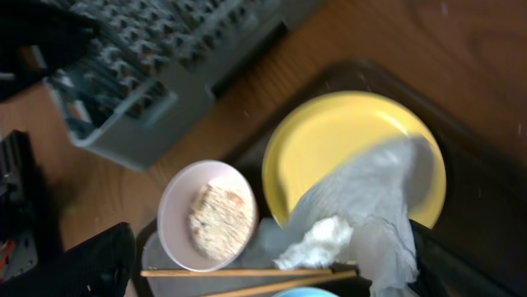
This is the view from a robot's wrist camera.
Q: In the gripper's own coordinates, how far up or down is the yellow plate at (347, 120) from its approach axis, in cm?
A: down 3.2
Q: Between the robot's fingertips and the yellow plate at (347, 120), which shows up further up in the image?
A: the yellow plate at (347, 120)
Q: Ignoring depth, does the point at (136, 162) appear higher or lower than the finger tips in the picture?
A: higher
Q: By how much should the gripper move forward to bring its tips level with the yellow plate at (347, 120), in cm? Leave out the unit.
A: 23.0
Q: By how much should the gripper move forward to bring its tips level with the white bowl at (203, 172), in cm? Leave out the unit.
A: 21.1
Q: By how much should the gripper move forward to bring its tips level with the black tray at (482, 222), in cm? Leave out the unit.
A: 12.7
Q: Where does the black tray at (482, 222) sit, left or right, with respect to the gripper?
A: right
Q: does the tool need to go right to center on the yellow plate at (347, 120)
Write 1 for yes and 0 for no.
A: 1
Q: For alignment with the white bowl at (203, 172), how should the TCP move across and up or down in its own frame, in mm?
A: left 71, down 91
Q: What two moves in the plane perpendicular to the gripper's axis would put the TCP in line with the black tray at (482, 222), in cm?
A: right 20.8, down 9.7
